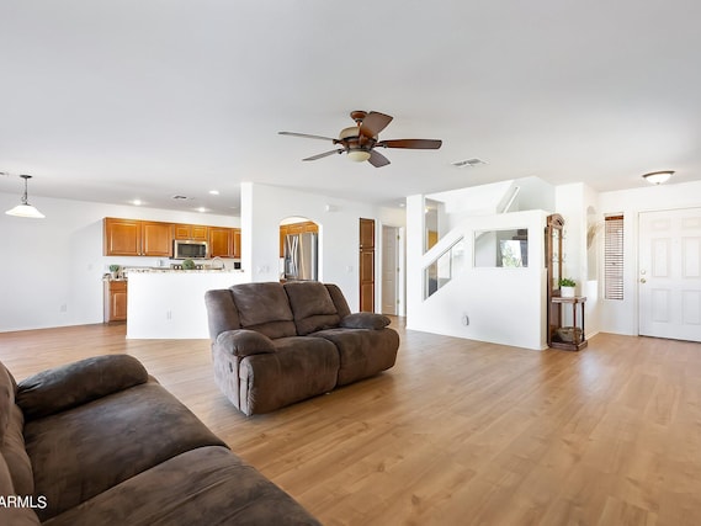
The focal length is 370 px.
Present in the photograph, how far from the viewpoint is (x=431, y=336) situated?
570 cm

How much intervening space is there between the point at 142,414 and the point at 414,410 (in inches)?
77.6

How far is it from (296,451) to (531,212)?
4.32 metres

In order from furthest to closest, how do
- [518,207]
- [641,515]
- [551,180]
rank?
[518,207] > [551,180] > [641,515]

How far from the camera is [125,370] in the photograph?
6.41 ft

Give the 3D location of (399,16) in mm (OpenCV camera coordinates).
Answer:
(238, -1187, 1763)

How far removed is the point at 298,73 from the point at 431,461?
248 centimetres

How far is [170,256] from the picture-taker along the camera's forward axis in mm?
8029

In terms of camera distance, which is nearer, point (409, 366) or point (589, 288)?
point (409, 366)

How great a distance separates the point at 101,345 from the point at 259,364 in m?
3.83

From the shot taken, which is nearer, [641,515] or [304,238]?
[641,515]

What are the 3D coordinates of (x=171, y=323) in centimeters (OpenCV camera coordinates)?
(-276, 93, 569)

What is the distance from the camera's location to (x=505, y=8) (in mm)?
1700

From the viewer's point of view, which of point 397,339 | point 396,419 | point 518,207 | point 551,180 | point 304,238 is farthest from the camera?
point 304,238

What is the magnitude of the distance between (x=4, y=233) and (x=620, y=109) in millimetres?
8596

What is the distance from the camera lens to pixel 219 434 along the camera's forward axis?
250cm

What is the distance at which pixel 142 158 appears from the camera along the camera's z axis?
4106 mm

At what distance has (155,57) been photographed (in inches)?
83.7

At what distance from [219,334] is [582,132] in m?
3.66

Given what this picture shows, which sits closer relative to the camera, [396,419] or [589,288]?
[396,419]

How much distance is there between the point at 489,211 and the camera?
20.1 ft

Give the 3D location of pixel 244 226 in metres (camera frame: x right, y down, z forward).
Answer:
(-1.57, -0.55, 5.45)

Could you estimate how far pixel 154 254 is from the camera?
781cm
